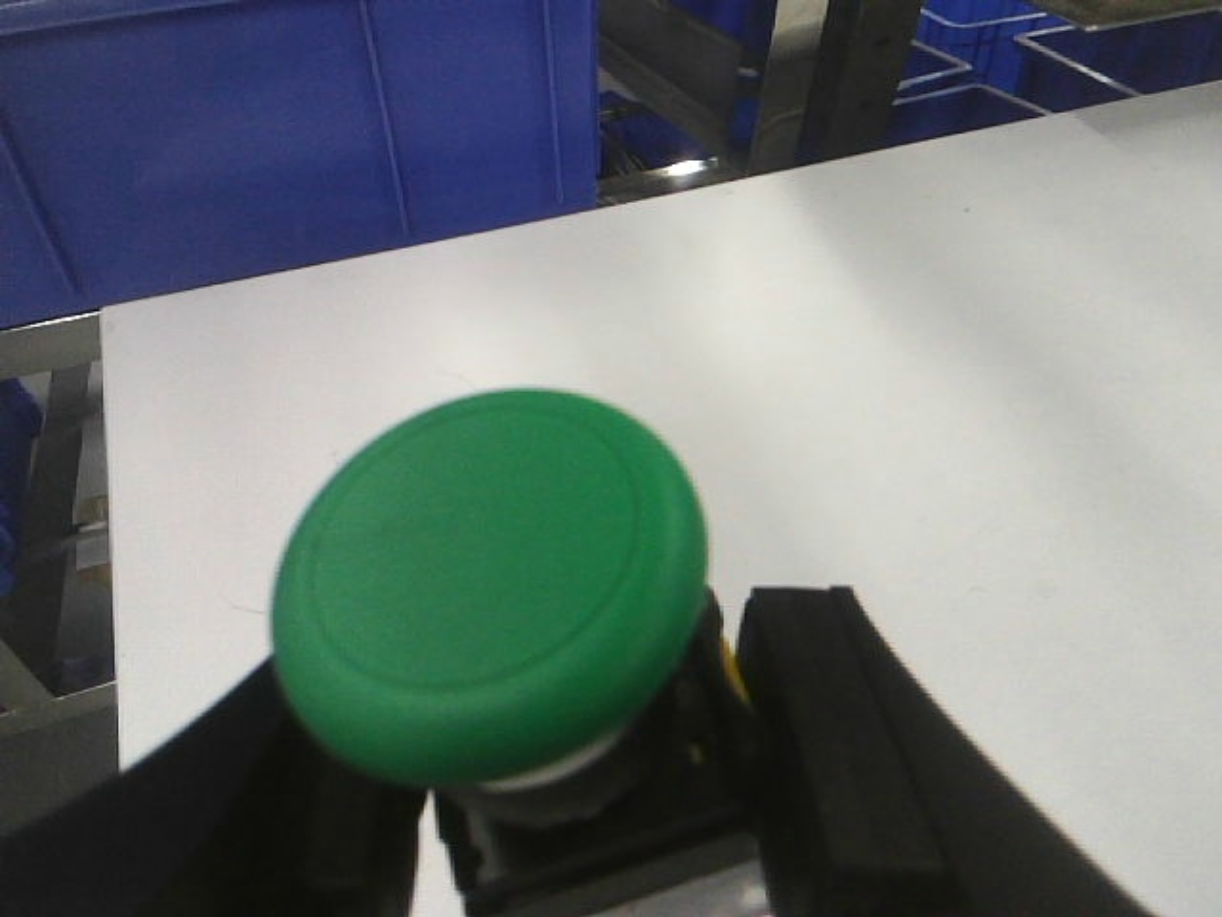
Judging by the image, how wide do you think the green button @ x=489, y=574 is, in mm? 37 millimetres
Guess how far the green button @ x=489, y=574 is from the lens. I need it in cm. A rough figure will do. 8 centimetres
